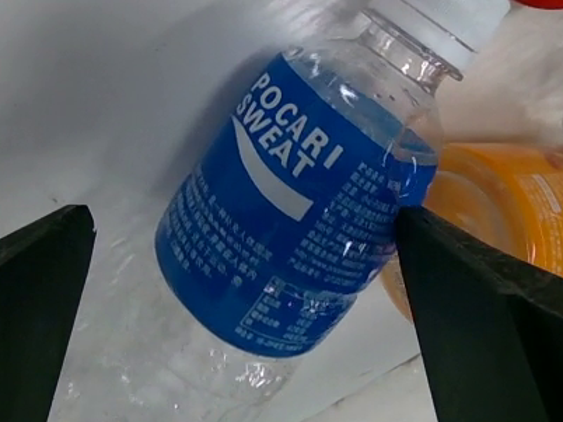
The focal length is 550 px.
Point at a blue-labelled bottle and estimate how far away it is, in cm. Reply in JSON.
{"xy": [294, 205], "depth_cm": 13.3}
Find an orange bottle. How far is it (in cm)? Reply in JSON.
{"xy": [539, 226], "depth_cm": 14.9}
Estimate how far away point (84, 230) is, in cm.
14.5
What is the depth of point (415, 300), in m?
0.13
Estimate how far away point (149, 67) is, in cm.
16.4
